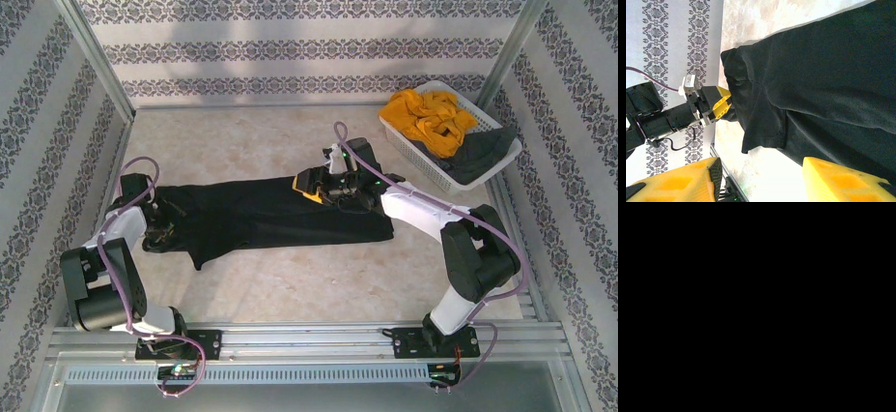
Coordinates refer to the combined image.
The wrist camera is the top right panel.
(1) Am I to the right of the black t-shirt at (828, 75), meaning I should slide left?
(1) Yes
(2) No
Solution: 2
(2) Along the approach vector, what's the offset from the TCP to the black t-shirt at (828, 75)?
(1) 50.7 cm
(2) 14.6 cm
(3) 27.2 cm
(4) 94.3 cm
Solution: 2
